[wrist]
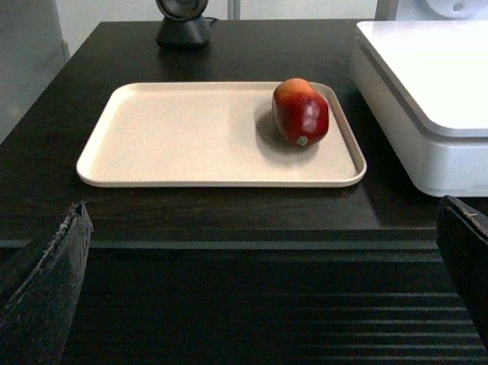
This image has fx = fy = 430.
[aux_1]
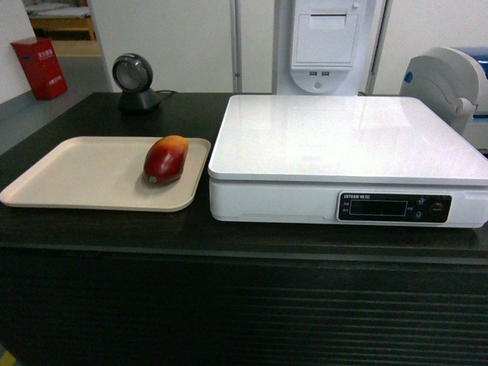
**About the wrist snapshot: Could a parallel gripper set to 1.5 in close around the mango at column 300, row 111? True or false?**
false

